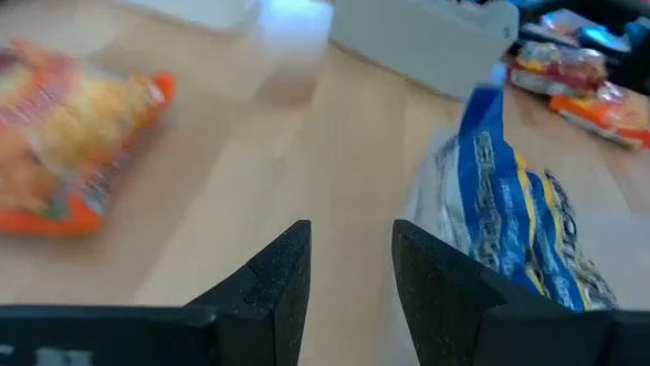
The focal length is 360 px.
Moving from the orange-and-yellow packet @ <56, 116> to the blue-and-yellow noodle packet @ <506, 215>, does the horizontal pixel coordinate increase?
Yes.
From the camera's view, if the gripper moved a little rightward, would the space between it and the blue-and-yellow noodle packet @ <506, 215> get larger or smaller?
Smaller.
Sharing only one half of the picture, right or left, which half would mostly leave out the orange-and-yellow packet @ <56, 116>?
Right.
